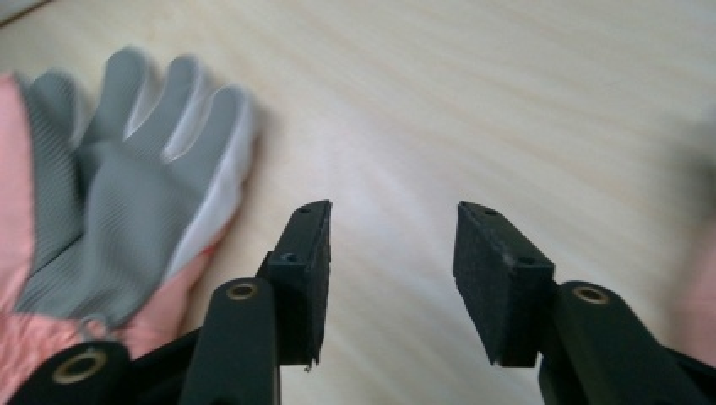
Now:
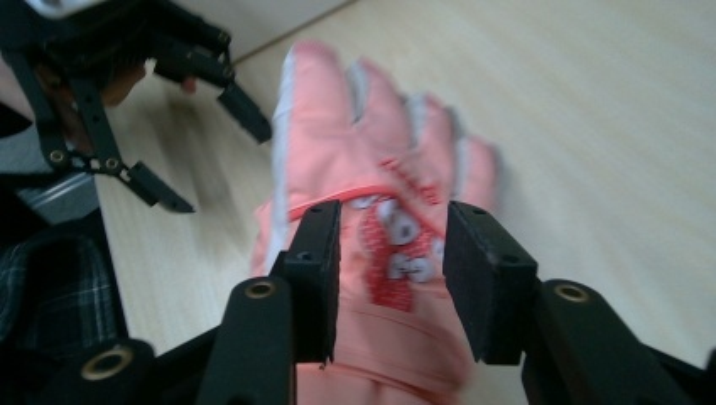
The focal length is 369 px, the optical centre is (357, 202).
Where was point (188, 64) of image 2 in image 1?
out of view
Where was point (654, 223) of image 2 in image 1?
[411, 140]
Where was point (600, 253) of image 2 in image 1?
[362, 180]
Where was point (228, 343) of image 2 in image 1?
on the gripper
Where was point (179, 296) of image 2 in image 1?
out of view
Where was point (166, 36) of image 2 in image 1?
out of view
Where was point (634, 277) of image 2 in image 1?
[393, 196]
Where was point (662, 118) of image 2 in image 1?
[416, 44]
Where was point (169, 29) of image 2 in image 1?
out of view
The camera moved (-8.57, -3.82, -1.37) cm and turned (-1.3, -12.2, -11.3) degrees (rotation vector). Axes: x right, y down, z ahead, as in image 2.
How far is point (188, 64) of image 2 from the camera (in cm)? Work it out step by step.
Same point in image 1: out of view, so can't triangulate
Depth by eye ≈ 21.4 cm
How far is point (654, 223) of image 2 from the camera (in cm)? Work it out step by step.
Same point in image 1: (411, 140)
Lens distortion: small
Corrected for the turn = (411, 140) rotated by (1.3, 12.2, 11.3) degrees = (508, 148)
Shift in x = 508 − 654 = -146 px
Pixels from centre = 508 − 357 = 151 px
Depth = (focal length × move right − pixels from centre × move ahead) / shift = (369 × (-8.57) − 151 × (-1.37)) / (-146) = (-3162.33 − (-206.87)) / (-146) = -2955.46 / (-146) = 20.2 cm
